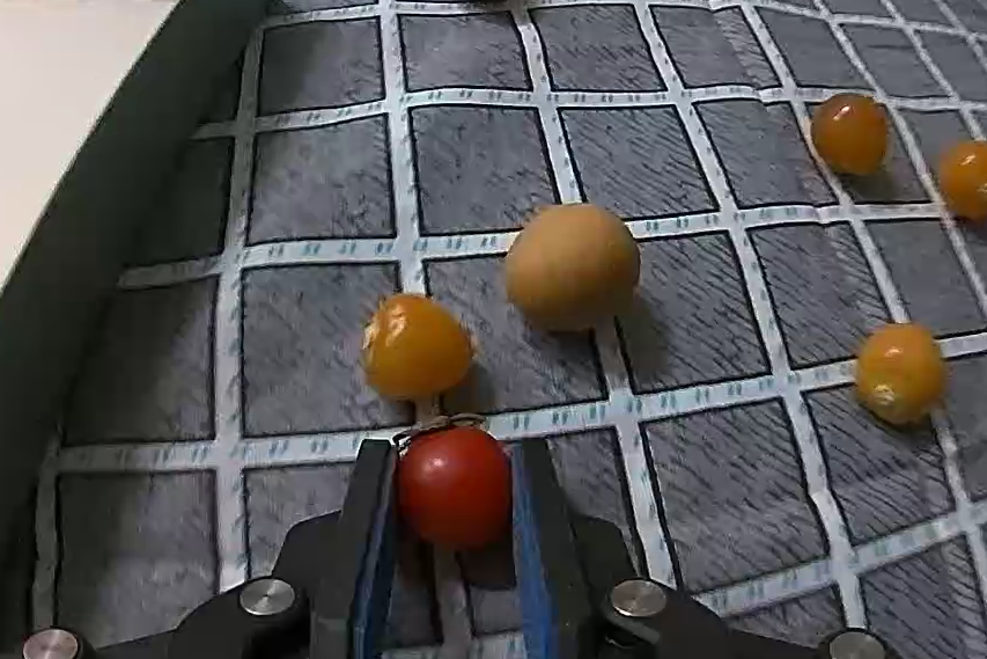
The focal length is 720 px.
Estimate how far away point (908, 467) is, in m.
0.134
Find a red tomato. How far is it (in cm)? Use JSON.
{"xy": [455, 489], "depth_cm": 11.3}
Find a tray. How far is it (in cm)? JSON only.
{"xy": [137, 182], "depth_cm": 14.6}
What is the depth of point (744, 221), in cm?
16.6
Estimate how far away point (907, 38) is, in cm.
22.0
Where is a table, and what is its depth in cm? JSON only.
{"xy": [680, 43], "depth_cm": 20.1}
